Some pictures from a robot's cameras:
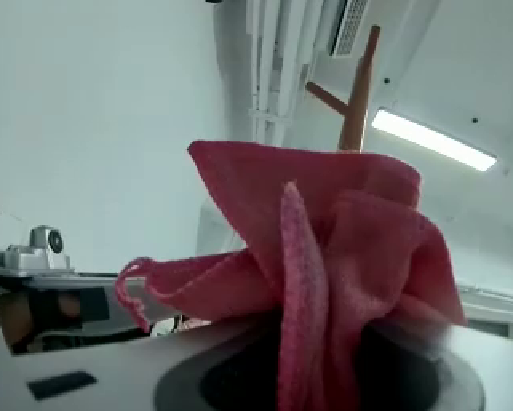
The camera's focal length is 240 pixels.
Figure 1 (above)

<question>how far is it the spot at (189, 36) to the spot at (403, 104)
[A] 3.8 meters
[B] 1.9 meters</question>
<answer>[B] 1.9 meters</answer>
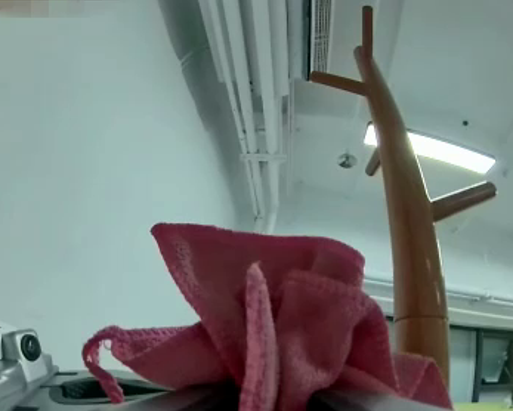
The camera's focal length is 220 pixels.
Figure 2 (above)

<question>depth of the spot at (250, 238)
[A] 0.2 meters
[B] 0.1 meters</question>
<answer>[B] 0.1 meters</answer>
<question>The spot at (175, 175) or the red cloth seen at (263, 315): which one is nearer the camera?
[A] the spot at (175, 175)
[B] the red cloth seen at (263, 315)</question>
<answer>[B] the red cloth seen at (263, 315)</answer>
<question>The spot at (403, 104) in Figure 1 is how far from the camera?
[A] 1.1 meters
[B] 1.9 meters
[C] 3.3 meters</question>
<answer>[B] 1.9 meters</answer>
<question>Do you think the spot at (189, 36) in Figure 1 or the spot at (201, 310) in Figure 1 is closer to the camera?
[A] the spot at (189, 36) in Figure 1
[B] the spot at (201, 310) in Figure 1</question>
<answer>[B] the spot at (201, 310) in Figure 1</answer>
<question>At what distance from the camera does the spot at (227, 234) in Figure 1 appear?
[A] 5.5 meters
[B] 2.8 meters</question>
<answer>[B] 2.8 meters</answer>
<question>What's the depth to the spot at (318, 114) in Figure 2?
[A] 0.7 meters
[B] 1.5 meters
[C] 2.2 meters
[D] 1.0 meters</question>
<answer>[C] 2.2 meters</answer>
